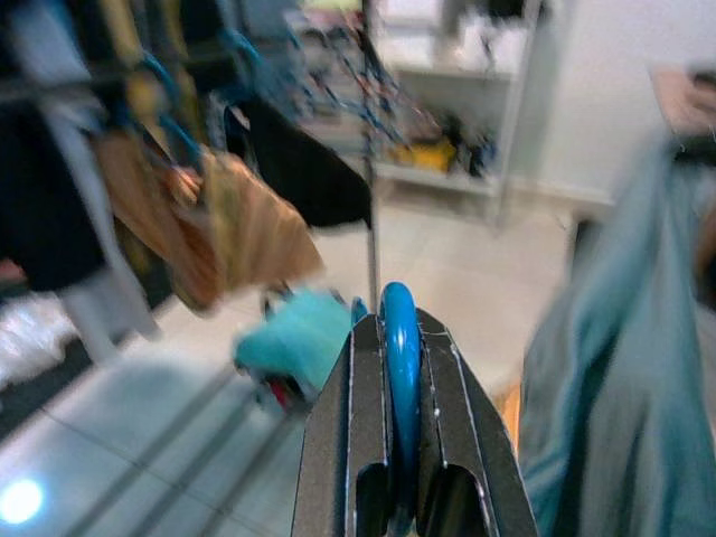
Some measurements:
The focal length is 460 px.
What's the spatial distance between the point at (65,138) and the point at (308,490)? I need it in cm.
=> 57.7
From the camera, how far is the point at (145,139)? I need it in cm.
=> 53.9
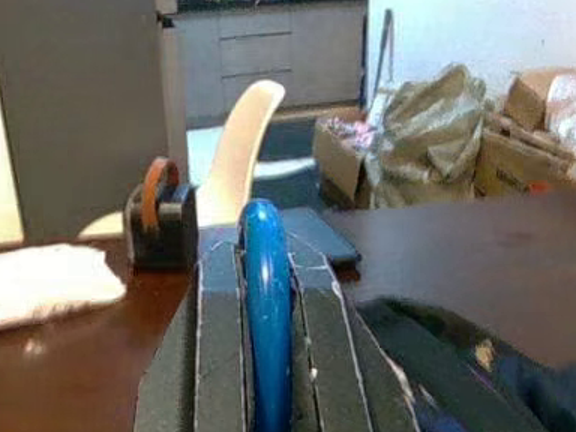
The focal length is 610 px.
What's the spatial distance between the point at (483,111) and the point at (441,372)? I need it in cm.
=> 136.3
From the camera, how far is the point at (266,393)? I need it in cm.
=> 7.9
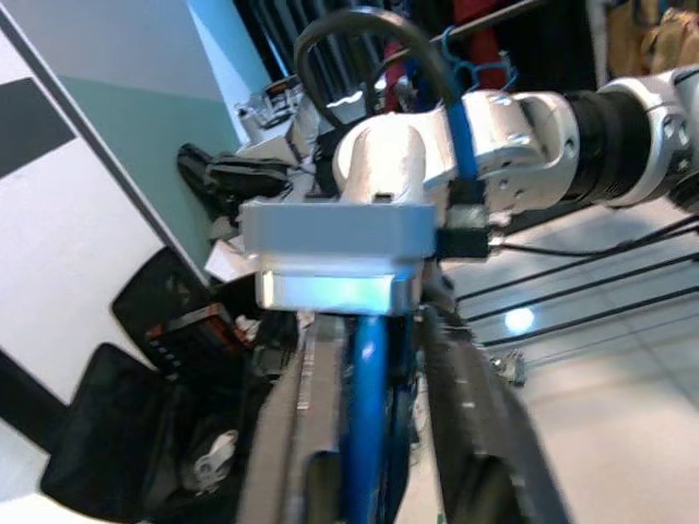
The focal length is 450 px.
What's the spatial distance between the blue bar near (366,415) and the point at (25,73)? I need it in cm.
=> 123.4
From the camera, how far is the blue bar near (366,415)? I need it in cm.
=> 7.8
